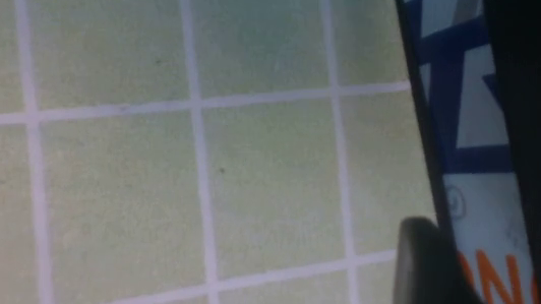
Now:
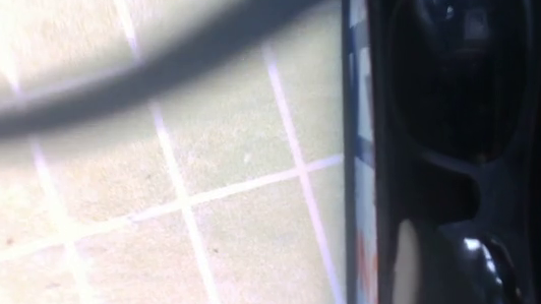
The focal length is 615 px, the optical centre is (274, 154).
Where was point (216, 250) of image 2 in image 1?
[222, 170]
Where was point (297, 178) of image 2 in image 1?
[328, 100]
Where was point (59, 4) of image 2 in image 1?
out of view
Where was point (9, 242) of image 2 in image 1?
out of view
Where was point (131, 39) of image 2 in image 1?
out of view
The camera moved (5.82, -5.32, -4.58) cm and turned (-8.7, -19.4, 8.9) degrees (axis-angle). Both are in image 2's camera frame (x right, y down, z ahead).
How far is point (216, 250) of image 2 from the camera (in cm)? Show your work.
Match in image 1: (222, 170)
Lens distortion: small
With the camera's turn undone = (222, 170) rotated by (8.7, 19.4, -8.9) degrees = (429, 66)
Shift in x = 429 - 216 = 213 px
Pixels from centre = 429 - 274 = 155 px
Depth = (focal length × move right - pixels from centre × move ahead) / shift = (615 × 5.82 - 155 × (-4.58)) / 213 = (3579.3 - (-709.9)) / 213 = 4289.2 / 213 = 20.1 cm
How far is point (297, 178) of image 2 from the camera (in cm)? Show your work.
Match in image 1: (328, 100)
Lens distortion: small
With the camera's turn undone = (328, 100) rotated by (8.7, 19.4, -8.9) degrees = (539, -33)
Shift in x = 539 - 297 = 242 px
Pixels from centre = 539 - 274 = 265 px
Depth = (focal length × move right - pixels from centre × move ahead) / shift = (615 × 5.82 - 265 × (-4.58)) / 242 = (3579.3 - (-1213.7)) / 242 = 4793 / 242 = 19.8 cm
